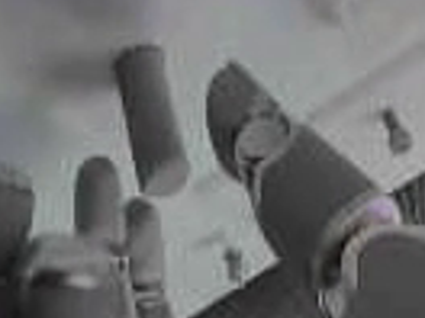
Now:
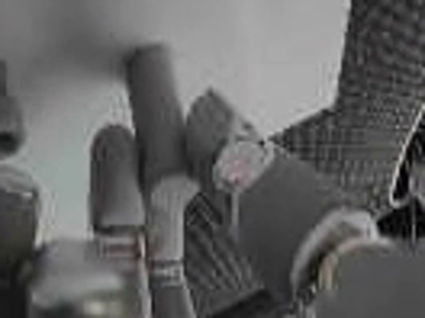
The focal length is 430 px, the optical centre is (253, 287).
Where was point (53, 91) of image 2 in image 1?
[397, 96]
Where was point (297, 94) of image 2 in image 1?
out of view
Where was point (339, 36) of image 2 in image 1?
out of view
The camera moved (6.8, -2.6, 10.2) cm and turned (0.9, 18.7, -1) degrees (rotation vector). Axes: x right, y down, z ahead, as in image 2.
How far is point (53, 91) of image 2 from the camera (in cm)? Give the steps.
Match in image 1: (397, 96)
Lens distortion: too large to triangulate
Depth by eye ≈ 12.1 cm
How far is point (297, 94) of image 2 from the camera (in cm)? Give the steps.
Match in image 1: out of view, so can't triangulate
Depth by eye ≈ 20.5 cm
